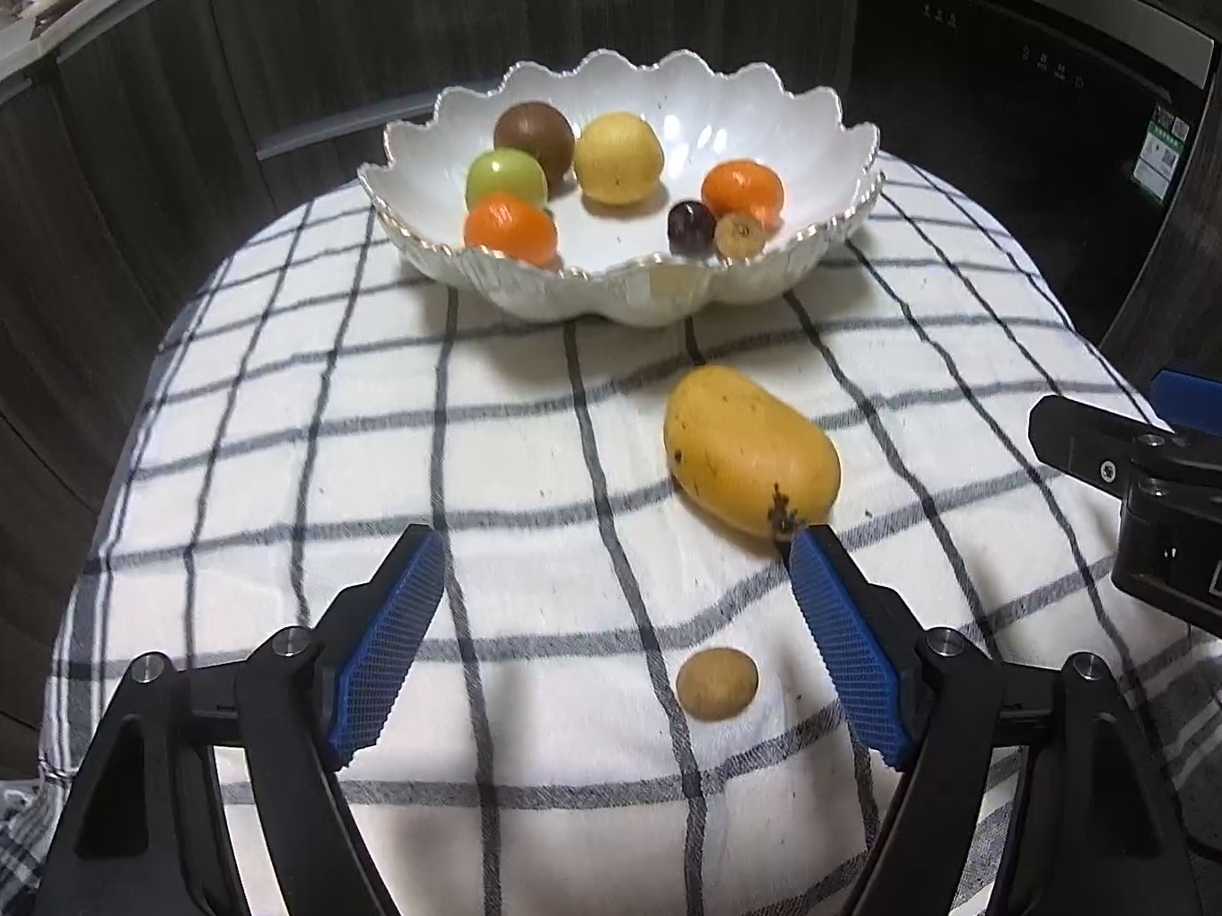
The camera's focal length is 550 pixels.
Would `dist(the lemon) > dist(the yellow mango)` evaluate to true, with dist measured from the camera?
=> Yes
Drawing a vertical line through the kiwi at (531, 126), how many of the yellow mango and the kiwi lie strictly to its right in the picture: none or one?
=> One
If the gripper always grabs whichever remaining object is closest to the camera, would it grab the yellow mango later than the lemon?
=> No
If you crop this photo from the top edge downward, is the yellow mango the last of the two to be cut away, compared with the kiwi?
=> Yes
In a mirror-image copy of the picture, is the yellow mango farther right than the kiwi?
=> No
